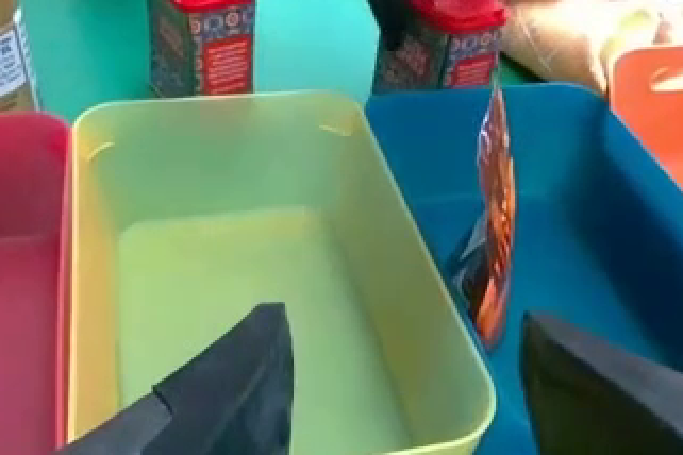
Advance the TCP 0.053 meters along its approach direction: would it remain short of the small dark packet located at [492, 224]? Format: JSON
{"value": true}
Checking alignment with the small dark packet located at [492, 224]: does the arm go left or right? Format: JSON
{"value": "right"}
